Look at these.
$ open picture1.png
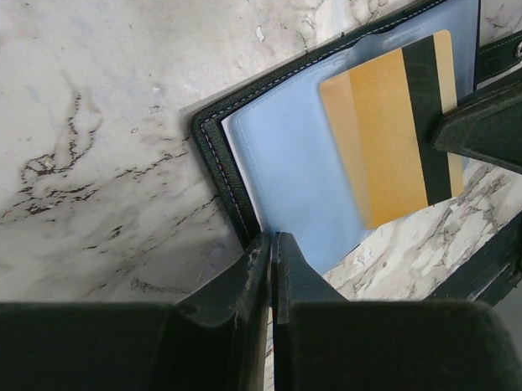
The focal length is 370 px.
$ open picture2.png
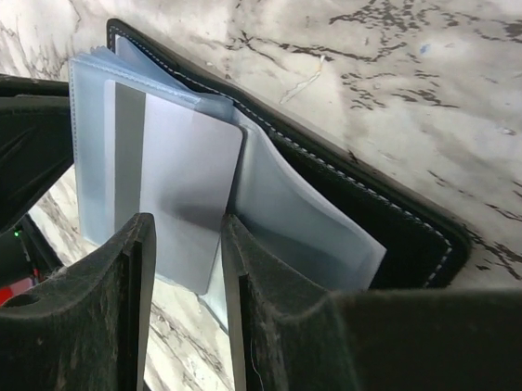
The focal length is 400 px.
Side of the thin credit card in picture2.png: left.
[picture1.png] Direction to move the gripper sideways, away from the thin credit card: left.
